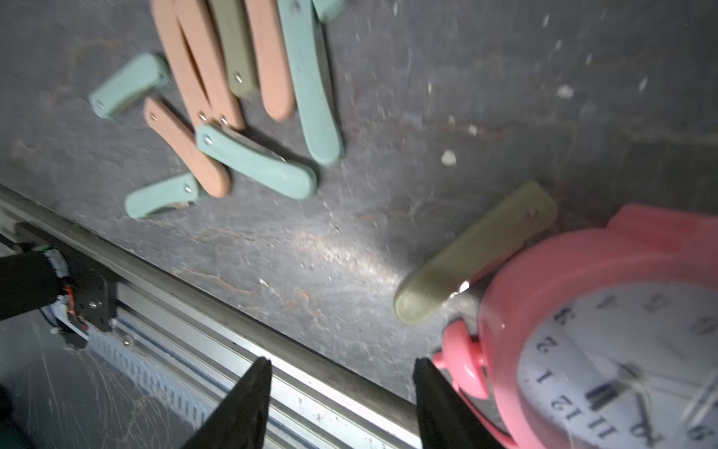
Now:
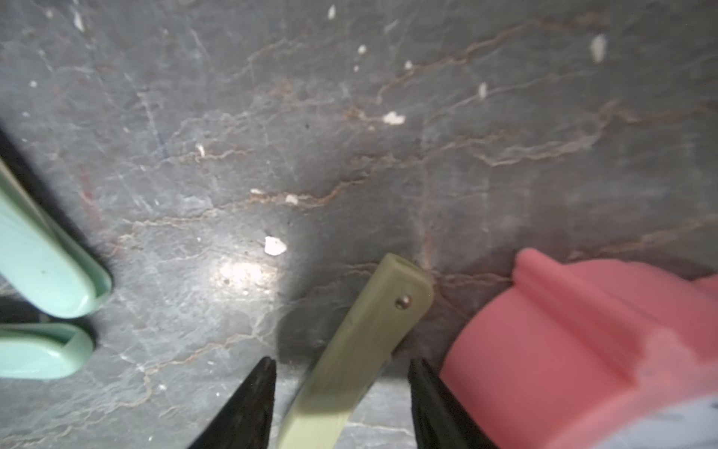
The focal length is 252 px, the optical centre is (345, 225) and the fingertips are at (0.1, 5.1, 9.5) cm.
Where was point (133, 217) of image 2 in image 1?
[372, 119]
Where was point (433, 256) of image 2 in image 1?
[561, 194]
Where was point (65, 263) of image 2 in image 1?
[333, 132]
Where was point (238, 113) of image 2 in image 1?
[461, 71]
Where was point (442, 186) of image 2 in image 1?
[587, 146]
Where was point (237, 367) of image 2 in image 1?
[388, 234]
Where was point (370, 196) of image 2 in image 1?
[528, 140]
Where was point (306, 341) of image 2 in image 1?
[442, 231]
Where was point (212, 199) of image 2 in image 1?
[423, 119]
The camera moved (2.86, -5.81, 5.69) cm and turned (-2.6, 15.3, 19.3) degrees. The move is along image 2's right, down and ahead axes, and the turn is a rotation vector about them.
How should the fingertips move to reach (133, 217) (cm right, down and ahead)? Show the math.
Match in image 1: (372, 119)
Lens distortion: small
Without the rotation = (372, 119) rotated by (2.6, -15.3, -19.3) degrees = (265, 111)
Disparity in x = 265 - 133 = 132 px
Pixels from centre = 265 - 345 = -80 px
Depth = (focal length * move right - pixels from centre * move ahead) / disparity = (252 * 2.86 - (-80) * 5.69) / 132 = (720.72 - (-455.2)) / 132 = 1175.92 / 132 = 8.9 cm
Right of the camera = (x - centre x) * depth / focal length = (133 - 345) * 8.9 / 252 = -7.5 cm
Down from the camera = (y - centre y) * depth / focal length = (217 - 225) * 8.9 / 252 = -0.3 cm
From the fingertips = (right, down, depth) - fingertips = (-7.5, -0.3, 8.9) - (0.1, 5.1, 9.5) = (-7.6, -5.4, -0.6) cm
Is that point where the fingertips would close? no
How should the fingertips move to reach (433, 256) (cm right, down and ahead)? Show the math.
Match in image 1: (561, 194)
Lens distortion: small
Without the rotation = (561, 194) rotated by (2.6, -15.3, -19.3) degrees = (447, 139)
Disparity in y = 139 - 256 = -117 px
Pixels from centre = 139 - 225 = -86 px
Depth = (focal length * move down - pixels from centre * move ahead) / disparity = (252 * (-5.81) - (-86) * 5.69) / (-117) = (-1464.12 - (-489.34)) / (-117) = -974.78 / (-117) = 8.3 cm
Right of the camera = (x - centre x) * depth / focal length = (433 - 345) * 8.3 / 252 = 2.9 cm
Down from the camera = (y - centre y) * depth / focal length = (256 - 225) * 8.3 / 252 = 1.0 cm
From the fingertips = (right, down, depth) - fingertips = (2.9, 1.0, 8.3) - (0.1, 5.1, 9.5) = (2.8, -4.1, -1.2) cm
Is that point where the fingertips would close? no
